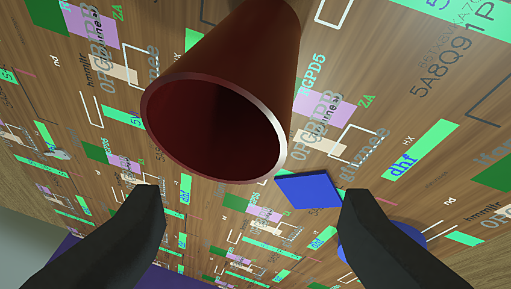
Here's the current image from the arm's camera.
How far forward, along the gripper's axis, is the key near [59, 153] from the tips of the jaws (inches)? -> 9.7
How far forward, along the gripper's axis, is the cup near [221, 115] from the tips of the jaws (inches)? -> 2.8
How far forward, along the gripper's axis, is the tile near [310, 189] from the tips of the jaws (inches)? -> 5.8
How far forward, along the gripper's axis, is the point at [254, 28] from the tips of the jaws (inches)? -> 2.4
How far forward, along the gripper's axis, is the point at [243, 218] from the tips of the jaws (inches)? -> 7.9
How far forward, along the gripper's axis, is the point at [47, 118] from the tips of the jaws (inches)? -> 8.9
